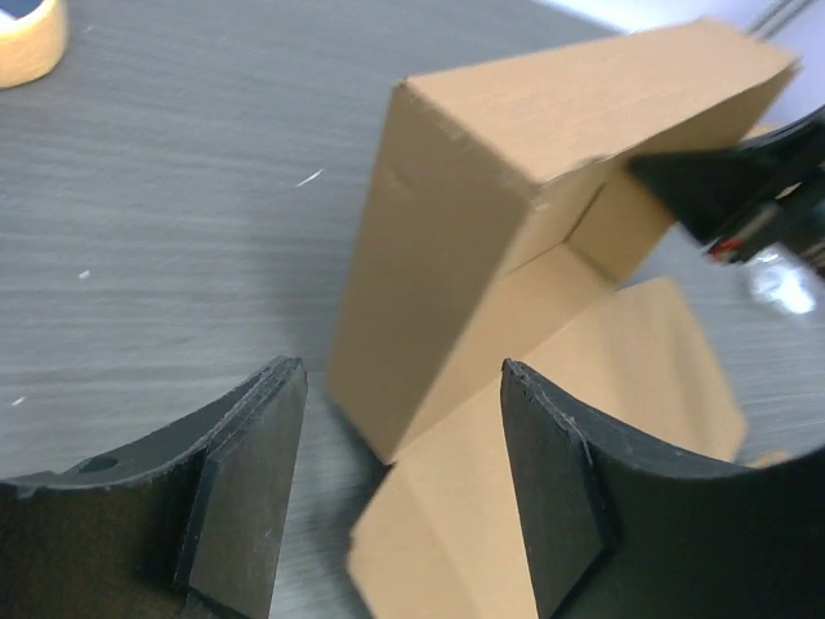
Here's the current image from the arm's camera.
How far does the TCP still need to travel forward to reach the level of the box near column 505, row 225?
Roughly 33 millimeters.
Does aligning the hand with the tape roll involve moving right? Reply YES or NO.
NO.
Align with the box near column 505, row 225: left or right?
Right.
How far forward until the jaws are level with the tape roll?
Roughly 222 millimeters.
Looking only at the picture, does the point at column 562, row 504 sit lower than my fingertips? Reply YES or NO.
YES.
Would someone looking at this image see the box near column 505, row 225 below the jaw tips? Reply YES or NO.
NO.
